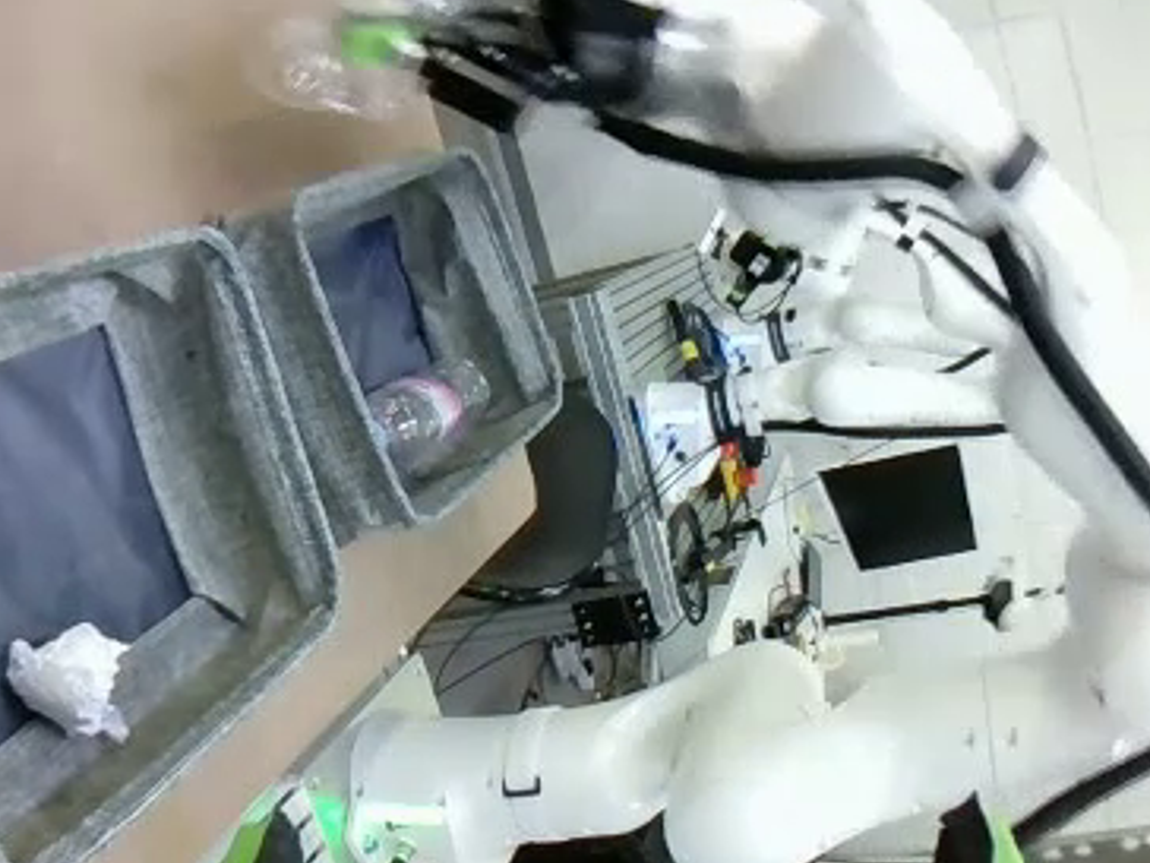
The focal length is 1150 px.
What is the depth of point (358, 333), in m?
0.81
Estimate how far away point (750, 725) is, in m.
0.85
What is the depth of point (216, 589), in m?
0.61
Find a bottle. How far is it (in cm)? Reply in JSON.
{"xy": [421, 412], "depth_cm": 79.0}
